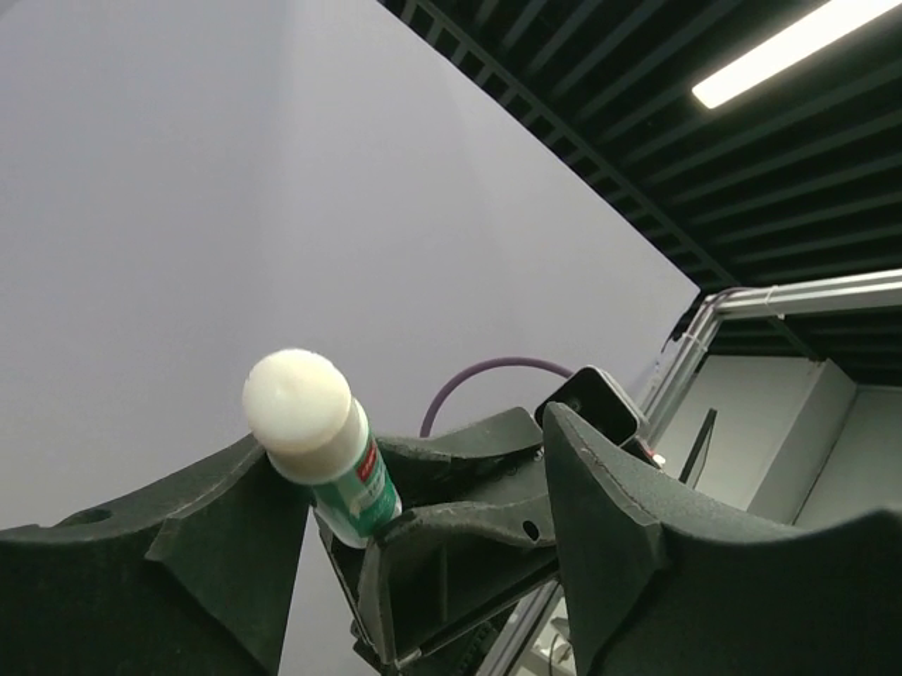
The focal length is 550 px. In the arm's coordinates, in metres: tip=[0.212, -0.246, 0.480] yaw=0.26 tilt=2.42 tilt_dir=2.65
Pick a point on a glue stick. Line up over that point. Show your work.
Glue stick: at (302, 409)
Going straight down, the gripper lands at: (376, 499)
Error right in the picture: about -0.013 m
Error up in the picture: about -0.056 m (as if seen from straight overhead; perspective puts the point's pixel above the landing spot)
Picture right, in the arm's axes = (cos(yaw), sin(yaw)) = (cos(0.26), sin(0.26)) = (0.966, 0.257)
Picture up, in the arm's axes = (-sin(yaw), cos(yaw)) = (-0.257, 0.966)
Move = error right * picture right + error up * picture up = -0.013 * (0.966, 0.257) + (-0.056) * (-0.257, 0.966) = (0.002, -0.057) m
Target = tip + move = (0.212, -0.246) + (0.002, -0.057) = (0.214, -0.303) m
Distance to move = sqrt(0.002^2 + (-0.057)^2) = 0.057 m
Lined up before the move (within 0.02 m)? 0.057 >= 0.02, so no
